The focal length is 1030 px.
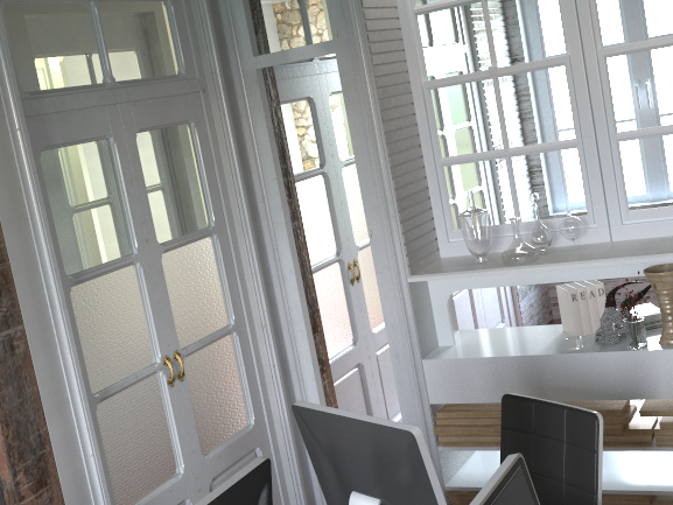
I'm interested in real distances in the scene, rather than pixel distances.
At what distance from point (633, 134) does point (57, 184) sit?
7.03ft

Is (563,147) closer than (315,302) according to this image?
Yes

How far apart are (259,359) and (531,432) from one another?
1.44m

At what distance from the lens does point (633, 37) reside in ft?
12.8

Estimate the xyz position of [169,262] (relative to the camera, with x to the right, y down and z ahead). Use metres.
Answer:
(-0.64, 0.04, 3.93)

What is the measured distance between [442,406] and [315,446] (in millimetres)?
1791

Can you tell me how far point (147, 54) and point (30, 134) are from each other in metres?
0.75

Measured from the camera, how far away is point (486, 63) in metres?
4.18

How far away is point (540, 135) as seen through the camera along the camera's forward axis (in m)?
4.14

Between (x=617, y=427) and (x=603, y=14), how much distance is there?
5.11 feet

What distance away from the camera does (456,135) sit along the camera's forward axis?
4.30 metres

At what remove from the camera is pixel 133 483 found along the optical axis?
3.65 metres

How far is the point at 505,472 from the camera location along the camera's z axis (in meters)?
1.96

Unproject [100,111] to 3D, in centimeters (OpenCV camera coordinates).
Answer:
(-83, -50, 364)

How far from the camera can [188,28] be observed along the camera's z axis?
4.13 metres

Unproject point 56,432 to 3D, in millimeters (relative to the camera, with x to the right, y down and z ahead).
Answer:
(-881, 565, 3260)

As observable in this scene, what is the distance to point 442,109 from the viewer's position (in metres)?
4.31

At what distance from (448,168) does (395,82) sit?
0.44 metres

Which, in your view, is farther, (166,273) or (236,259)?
(236,259)

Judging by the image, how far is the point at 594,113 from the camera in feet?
13.1

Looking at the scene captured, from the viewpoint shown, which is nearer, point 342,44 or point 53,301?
point 53,301

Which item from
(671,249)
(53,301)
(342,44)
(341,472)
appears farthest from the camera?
(342,44)

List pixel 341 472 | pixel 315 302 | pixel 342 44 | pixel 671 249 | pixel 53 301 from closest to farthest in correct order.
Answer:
pixel 341 472 → pixel 53 301 → pixel 671 249 → pixel 342 44 → pixel 315 302
